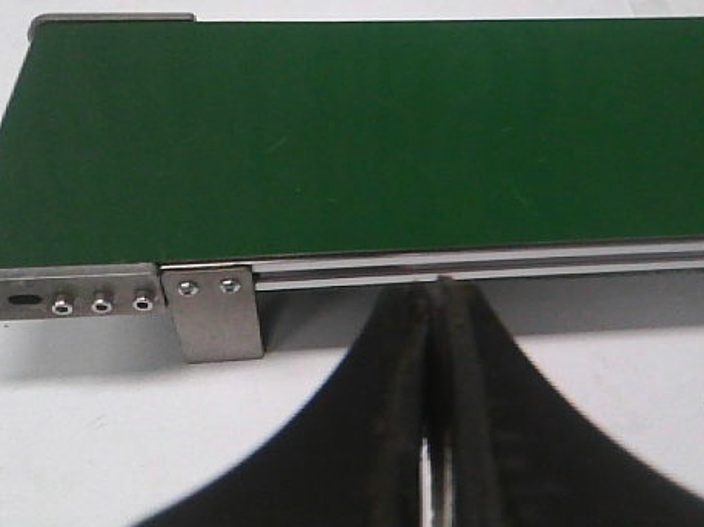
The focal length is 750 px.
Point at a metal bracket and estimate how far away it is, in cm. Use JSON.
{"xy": [209, 300], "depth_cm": 29.9}
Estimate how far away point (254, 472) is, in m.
0.068
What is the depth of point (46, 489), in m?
0.294
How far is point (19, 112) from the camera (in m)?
0.334
